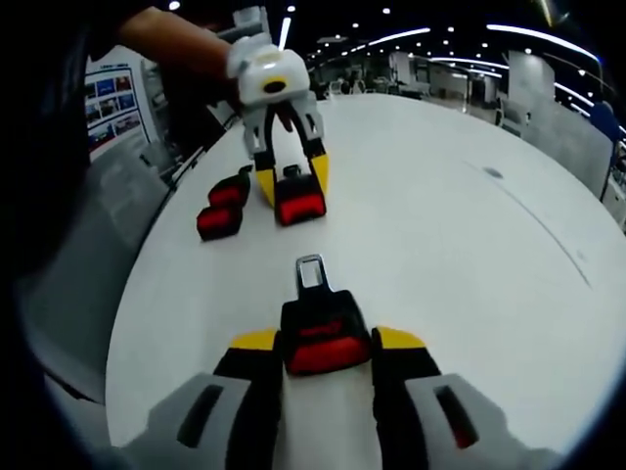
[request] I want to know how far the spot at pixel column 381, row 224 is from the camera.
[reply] 19.7 cm
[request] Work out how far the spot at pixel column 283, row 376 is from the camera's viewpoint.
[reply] 10.8 cm
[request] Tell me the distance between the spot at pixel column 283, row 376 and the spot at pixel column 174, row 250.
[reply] 21.1 cm
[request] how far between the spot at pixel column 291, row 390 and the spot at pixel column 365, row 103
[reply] 115.4 cm
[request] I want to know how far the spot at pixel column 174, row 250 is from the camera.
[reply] 21.8 cm
